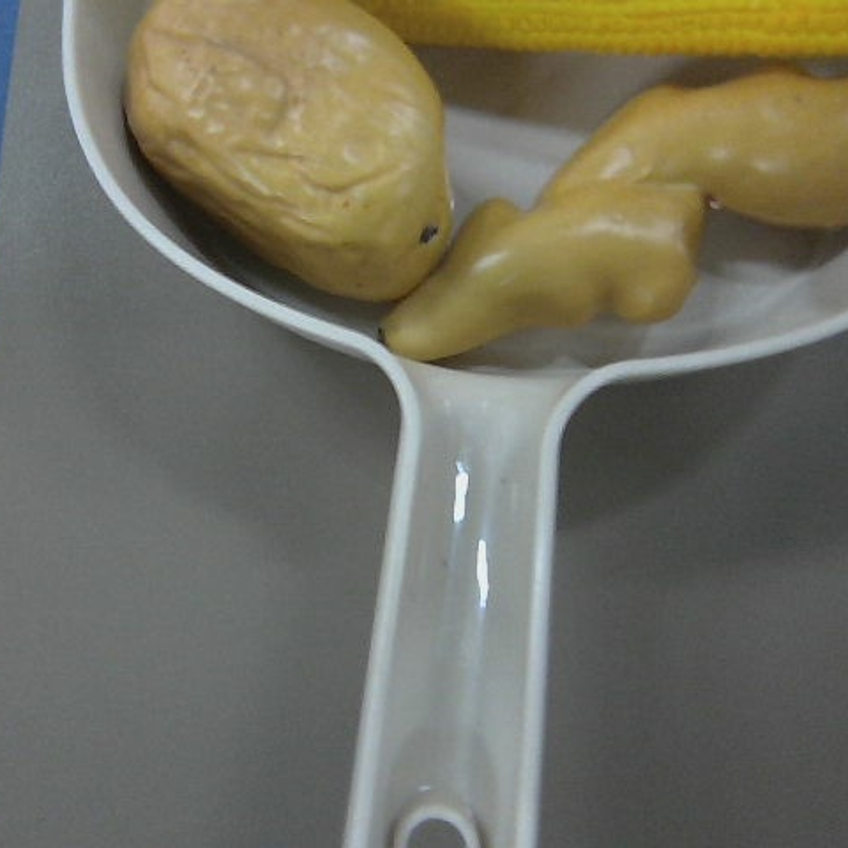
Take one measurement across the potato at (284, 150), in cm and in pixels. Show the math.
Actual span ≈ 7.1 cm
Endpoints: (142, 150), (444, 150)
Apparent span = 444 - 142 = 302 px
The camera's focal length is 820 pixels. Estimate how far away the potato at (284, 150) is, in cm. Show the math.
Depth = focal length * actual span / apparent span = 820 * 7.1 / 302 = 19.3 cm
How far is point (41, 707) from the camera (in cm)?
22.7
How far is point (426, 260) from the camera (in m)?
0.198
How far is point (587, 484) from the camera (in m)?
0.218
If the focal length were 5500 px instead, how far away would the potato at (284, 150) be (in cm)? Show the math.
Depth = focal length * actual span / apparent span = 5500 * 7.1 / 302 = 129.3 cm
